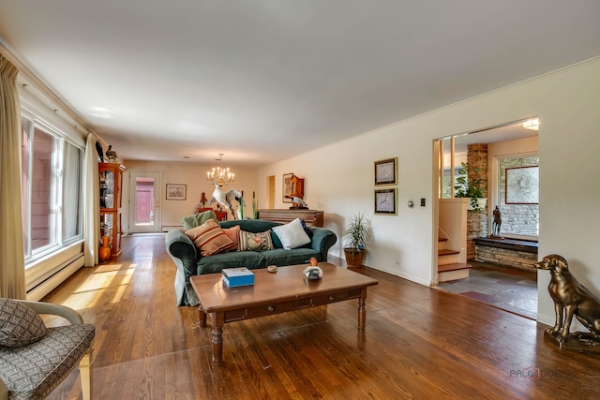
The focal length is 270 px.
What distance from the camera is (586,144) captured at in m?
2.34

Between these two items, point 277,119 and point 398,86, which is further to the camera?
point 277,119

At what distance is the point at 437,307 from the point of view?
2.90 m

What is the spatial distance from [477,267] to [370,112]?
11.0 ft

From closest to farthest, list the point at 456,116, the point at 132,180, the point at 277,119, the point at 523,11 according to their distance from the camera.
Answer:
the point at 523,11 < the point at 456,116 < the point at 277,119 < the point at 132,180

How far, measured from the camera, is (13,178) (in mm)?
2229

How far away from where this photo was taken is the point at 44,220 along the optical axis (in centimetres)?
356

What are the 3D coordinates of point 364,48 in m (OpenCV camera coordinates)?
(0.50, -1.17, 2.12)

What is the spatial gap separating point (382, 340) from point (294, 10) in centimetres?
245

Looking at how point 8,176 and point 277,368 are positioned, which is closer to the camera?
point 277,368

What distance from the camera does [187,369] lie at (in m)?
1.79

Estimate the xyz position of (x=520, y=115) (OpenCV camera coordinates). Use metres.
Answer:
(2.21, -0.85, 2.74)

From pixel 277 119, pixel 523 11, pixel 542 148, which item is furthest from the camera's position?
pixel 277 119

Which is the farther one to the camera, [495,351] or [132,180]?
[132,180]

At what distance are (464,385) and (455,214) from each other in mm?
3497

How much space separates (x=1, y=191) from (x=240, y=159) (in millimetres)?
5828

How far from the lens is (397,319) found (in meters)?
2.59

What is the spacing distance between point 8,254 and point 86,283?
1656 mm

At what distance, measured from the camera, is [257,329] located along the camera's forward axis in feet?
7.88

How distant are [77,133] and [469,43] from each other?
5.25 m

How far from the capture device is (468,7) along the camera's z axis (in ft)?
5.45

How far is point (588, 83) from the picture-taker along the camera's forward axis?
2.32 metres

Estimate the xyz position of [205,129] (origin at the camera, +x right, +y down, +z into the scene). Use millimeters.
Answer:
(-1583, -1181, 4598)
